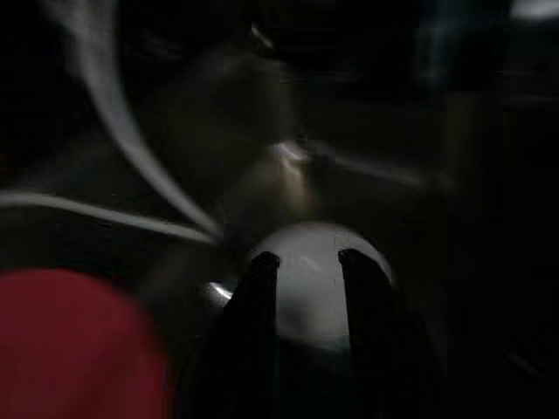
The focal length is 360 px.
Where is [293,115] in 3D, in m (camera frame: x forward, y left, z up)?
(0.583, -0.021, 0.154)

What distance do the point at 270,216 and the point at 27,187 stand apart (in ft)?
1.054

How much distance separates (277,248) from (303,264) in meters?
0.040

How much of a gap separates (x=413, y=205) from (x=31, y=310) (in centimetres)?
44.5

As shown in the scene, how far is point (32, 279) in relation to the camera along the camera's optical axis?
0.675 feet

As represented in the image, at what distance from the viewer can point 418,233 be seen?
0.460 m

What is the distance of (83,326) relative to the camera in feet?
0.608

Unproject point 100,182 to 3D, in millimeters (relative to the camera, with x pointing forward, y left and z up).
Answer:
(383, 195, 29)

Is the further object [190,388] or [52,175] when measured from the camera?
[52,175]

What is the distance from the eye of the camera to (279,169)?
0.610 m

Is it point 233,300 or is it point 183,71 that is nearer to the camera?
point 233,300

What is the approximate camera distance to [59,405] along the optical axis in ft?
0.550

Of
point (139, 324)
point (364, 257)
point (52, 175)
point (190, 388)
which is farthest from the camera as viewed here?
point (52, 175)

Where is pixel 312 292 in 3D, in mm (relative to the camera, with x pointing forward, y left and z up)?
(414, -37, -98)

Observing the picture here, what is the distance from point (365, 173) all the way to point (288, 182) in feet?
0.422

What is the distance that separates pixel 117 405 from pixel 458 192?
1.483 feet

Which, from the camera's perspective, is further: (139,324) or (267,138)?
(267,138)

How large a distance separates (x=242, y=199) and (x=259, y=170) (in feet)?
0.207

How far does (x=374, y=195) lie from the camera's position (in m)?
0.535

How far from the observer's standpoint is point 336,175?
583 millimetres

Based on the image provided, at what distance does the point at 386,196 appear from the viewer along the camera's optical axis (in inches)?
20.60

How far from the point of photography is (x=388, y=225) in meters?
0.490

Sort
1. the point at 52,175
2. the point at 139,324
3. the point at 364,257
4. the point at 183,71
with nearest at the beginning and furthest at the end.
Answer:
the point at 364,257
the point at 139,324
the point at 52,175
the point at 183,71
